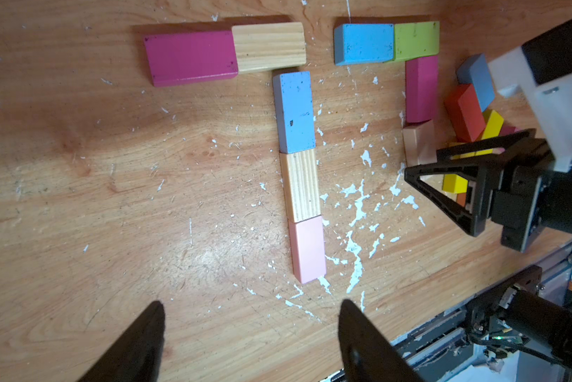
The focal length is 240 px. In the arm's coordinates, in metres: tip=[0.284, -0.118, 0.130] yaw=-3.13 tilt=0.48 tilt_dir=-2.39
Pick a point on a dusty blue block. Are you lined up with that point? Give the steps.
Dusty blue block: at (291, 83)
Going straight down, the gripper lands at: (202, 222)
Gap right in the picture: about 0.071 m
Gap up in the picture: about 0.106 m
Picture right, in the arm's axes = (cos(yaw), sin(yaw)) = (cos(-3.13), sin(-3.13)) = (-1.000, -0.012)
Picture up, in the arm's axes = (-sin(yaw), cos(yaw)) = (0.012, -1.000)
Move = gap right * picture right + gap up * picture up = 0.071 * (-1.000, -0.012) + 0.106 * (0.012, -1.000) = (-0.070, -0.107) m
New position = tip + move = (0.284, -0.118) + (-0.070, -0.107) = (0.214, -0.225) m
Distance to move = sqrt((-0.070)^2 + (-0.107)^2) = 0.128 m
Lined up (within 0.02 m)? 0.128 >= 0.02, so no
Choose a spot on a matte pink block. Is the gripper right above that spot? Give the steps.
Matte pink block: at (187, 57)
Going straight down, the gripper lands at: (202, 222)
Gap right in the picture: about -0.010 m
Gap up in the picture: about 0.116 m
Picture right, in the arm's axes = (cos(yaw), sin(yaw)) = (cos(-3.13), sin(-3.13)) = (-1.000, -0.012)
Picture up, in the arm's axes = (-sin(yaw), cos(yaw)) = (0.012, -1.000)
Move = gap right * picture right + gap up * picture up = -0.010 * (-1.000, -0.012) + 0.116 * (0.012, -1.000) = (0.011, -0.116) m
New position = tip + move = (0.284, -0.118) + (0.011, -0.116) = (0.295, -0.234) m
Distance to move = sqrt(0.011^2 + (-0.116)^2) = 0.117 m
Lined up (within 0.02 m)? 0.117 >= 0.02, so no
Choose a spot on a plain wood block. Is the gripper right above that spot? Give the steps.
Plain wood block: at (270, 45)
Going straight down, the gripper lands at: (202, 222)
Gap right in the picture: about 0.053 m
Gap up in the picture: about 0.130 m
Picture right, in the arm's axes = (cos(yaw), sin(yaw)) = (cos(-3.13), sin(-3.13)) = (-1.000, -0.012)
Picture up, in the arm's axes = (-sin(yaw), cos(yaw)) = (0.012, -1.000)
Move = gap right * picture right + gap up * picture up = 0.053 * (-1.000, -0.012) + 0.130 * (0.012, -1.000) = (-0.051, -0.131) m
New position = tip + move = (0.284, -0.118) + (-0.051, -0.131) = (0.233, -0.249) m
Distance to move = sqrt((-0.051)^2 + (-0.131)^2) = 0.141 m
Lined up (within 0.02 m)? 0.141 >= 0.02, so no
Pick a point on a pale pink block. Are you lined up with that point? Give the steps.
Pale pink block: at (308, 249)
Going straight down, the gripper lands at: (202, 222)
Gap right in the picture: about 0.097 m
Gap up in the picture: about -0.032 m
Picture right, in the arm's axes = (cos(yaw), sin(yaw)) = (cos(-3.13), sin(-3.13)) = (-1.000, -0.012)
Picture up, in the arm's axes = (-sin(yaw), cos(yaw)) = (0.012, -1.000)
Move = gap right * picture right + gap up * picture up = 0.097 * (-1.000, -0.012) + (-0.032) * (0.012, -1.000) = (-0.097, 0.031) m
New position = tip + move = (0.284, -0.118) + (-0.097, 0.031) = (0.187, -0.087) m
Distance to move = sqrt((-0.097)^2 + 0.031^2) = 0.102 m
Lined up (within 0.02 m)? 0.102 >= 0.02, so no
